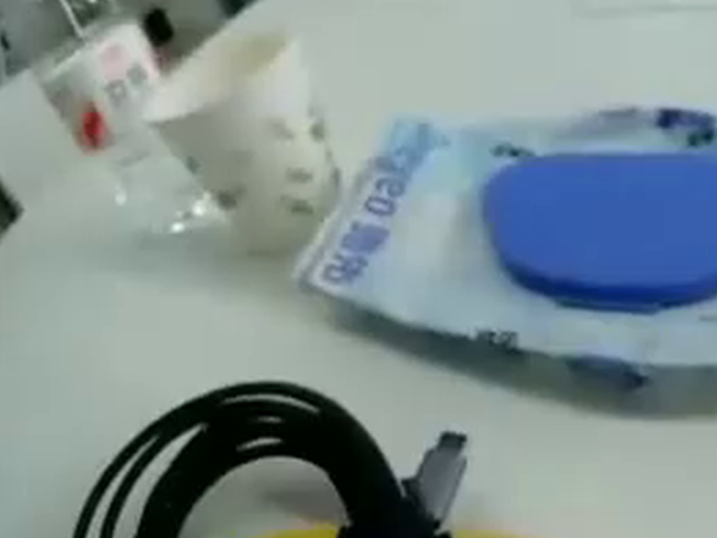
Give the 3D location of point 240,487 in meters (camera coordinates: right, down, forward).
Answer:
(-0.038, 0.070, 0.175)

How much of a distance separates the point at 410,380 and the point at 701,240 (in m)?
0.100

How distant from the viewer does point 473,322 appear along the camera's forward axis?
169mm

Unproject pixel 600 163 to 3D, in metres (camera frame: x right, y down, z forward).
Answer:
(0.088, -0.039, 0.199)

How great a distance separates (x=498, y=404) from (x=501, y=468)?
0.067 feet

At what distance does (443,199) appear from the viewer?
0.712 feet

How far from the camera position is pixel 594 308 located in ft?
0.516

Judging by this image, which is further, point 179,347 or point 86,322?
point 86,322

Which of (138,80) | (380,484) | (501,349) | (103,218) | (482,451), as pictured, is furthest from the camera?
(103,218)

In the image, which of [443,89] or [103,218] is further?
[103,218]

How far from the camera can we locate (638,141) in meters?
0.208

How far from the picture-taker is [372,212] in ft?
0.708

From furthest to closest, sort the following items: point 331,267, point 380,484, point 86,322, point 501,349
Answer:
point 86,322 → point 331,267 → point 501,349 → point 380,484

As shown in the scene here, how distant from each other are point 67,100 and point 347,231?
16.2 cm

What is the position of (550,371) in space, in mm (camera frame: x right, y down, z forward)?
(55, 30, 160)

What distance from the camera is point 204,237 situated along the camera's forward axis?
0.980 ft

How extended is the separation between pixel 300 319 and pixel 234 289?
47 millimetres

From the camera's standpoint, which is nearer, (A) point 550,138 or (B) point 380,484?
(B) point 380,484

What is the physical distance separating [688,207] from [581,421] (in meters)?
0.079

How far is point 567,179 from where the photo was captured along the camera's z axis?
0.651 ft

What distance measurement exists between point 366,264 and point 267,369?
0.173 ft

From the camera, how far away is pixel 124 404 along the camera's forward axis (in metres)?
0.227

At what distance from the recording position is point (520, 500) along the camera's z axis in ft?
0.449
